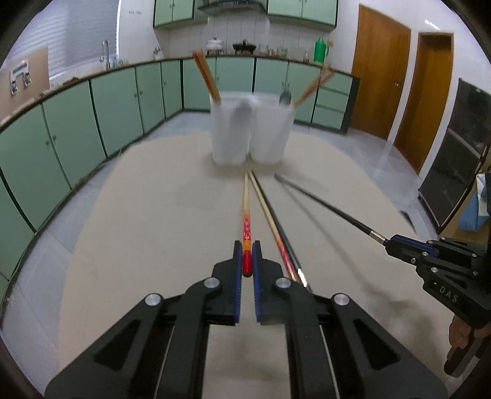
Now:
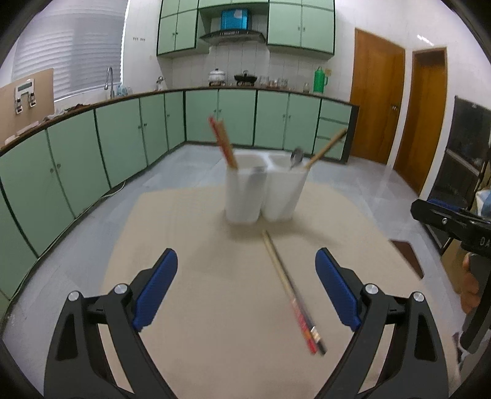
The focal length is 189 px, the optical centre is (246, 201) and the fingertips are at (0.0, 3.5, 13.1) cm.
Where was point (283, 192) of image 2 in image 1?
[269, 130]
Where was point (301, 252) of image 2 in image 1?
[288, 192]
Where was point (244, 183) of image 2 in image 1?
[229, 117]
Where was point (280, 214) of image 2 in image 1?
[268, 153]
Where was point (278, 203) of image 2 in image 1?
[265, 142]
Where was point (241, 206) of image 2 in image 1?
[226, 143]
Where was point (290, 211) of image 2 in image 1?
[278, 154]
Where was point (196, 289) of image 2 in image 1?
[173, 222]
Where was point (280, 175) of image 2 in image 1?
[266, 111]
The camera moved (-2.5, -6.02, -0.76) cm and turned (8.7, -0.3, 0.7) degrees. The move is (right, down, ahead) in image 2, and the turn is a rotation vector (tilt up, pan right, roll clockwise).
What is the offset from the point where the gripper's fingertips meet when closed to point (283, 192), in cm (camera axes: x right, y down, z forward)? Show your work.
Match in image 1: (269, 130)
Lens distortion: too large to triangulate
Estimated depth ≈ 34.1 cm
Right of the camera = (x - centre x) × depth / focal length = (283 - 246) × 34.1 / 189 = 6.7 cm
Down from the camera = (y - centre y) × depth / focal length = (192 - 201) × 34.1 / 189 = -1.6 cm
From the fingertips = (right, down, depth) - fingertips = (6.7, -1.6, 34.1) - (0.0, 3.5, 13.1) = (6.7, -5.1, 21.0) cm
If I closed now, would that point be between the fingertips? no
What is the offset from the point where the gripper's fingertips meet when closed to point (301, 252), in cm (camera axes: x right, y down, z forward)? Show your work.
Match in image 1: (288, 192)
Lens distortion: too large to triangulate
Estimated depth ≈ 31.5 cm
Right of the camera ≈ 9.8 cm
Down from the camera ≈ 9.1 cm
From the fingertips = (right, down, depth) - fingertips = (9.8, 9.1, 31.5) - (0.0, 3.5, 13.1) = (9.8, 5.6, 18.4) cm
If I closed now, would that point be between the fingertips? no
